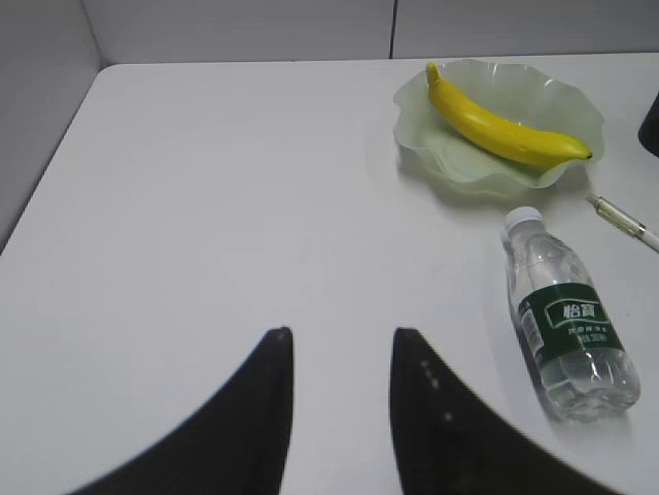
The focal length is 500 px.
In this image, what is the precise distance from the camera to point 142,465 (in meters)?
0.067

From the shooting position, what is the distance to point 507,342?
39.4 centimetres

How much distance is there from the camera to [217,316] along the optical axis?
0.410 m

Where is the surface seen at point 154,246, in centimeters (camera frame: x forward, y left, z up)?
(46.2, 15.9, -1.7)

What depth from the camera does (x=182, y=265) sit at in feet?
1.467

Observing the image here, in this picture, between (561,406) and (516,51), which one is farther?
(516,51)

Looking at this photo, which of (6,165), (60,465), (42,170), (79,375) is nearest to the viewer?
(60,465)

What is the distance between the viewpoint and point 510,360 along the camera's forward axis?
0.384m

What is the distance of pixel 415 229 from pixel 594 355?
19.2 cm

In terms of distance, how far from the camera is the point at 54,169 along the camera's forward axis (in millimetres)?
539

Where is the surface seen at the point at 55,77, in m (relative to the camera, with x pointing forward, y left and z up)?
(0.571, 0.307, 0.168)

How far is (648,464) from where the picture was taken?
0.333 m

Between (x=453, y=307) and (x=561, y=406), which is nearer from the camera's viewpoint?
(x=561, y=406)

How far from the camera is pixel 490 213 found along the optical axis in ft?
1.615

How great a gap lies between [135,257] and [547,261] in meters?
0.345

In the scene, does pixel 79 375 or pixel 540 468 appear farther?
pixel 79 375

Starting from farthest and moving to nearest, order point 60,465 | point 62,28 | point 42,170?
point 62,28, point 42,170, point 60,465

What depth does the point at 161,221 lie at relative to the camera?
48.5cm

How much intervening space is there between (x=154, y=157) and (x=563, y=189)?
0.430 metres

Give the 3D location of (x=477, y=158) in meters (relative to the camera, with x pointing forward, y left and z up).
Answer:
(0.552, -0.161, 0.076)

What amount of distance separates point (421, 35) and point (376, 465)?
0.549 meters

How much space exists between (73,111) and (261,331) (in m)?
0.395

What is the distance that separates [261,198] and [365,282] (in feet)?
0.474
